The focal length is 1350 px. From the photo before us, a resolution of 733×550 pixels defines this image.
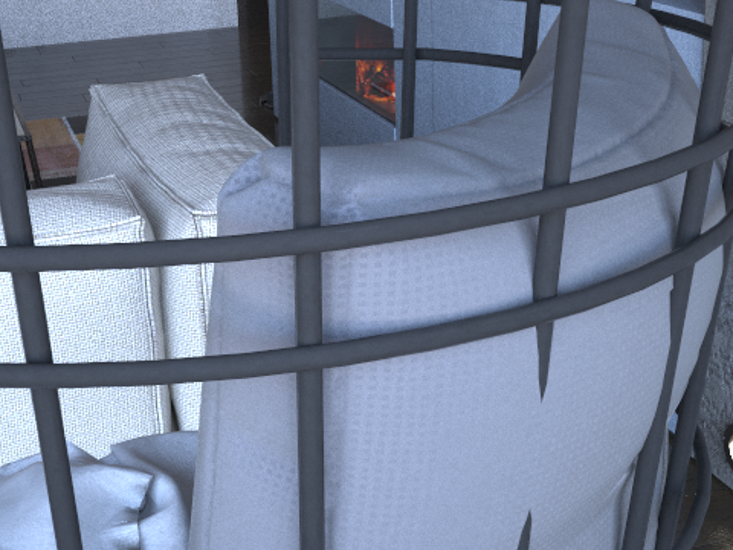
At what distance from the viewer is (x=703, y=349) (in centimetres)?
86

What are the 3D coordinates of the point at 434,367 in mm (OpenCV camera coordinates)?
(31, 42, 627)

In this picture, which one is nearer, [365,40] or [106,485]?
[106,485]

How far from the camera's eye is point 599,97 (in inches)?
31.2

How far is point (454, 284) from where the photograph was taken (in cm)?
62

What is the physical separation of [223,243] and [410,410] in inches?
5.3

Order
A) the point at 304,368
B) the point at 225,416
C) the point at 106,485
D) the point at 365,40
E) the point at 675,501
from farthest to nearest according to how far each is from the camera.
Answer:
1. the point at 365,40
2. the point at 106,485
3. the point at 675,501
4. the point at 225,416
5. the point at 304,368

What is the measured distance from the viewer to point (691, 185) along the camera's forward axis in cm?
71

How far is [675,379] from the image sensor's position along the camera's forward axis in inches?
30.5

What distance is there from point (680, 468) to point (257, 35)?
20.6ft

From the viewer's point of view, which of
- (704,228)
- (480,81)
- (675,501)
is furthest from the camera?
(480,81)

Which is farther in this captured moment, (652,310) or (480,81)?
(480,81)

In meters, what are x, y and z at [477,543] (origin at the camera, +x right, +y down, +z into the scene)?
(0.05, 0.13, 0.68)

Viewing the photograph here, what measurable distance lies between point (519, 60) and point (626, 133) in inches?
16.3

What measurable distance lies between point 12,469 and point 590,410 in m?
0.60

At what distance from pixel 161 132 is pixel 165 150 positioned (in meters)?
0.13

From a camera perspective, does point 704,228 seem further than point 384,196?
Yes

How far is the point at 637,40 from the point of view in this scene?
92 cm

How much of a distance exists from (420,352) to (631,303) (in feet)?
0.47

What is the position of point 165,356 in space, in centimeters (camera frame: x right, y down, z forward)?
(-32, 13, 217)

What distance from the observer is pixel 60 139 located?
5035 mm

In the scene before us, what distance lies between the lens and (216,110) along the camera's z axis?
2.66 m

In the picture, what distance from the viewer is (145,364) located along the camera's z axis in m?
0.58
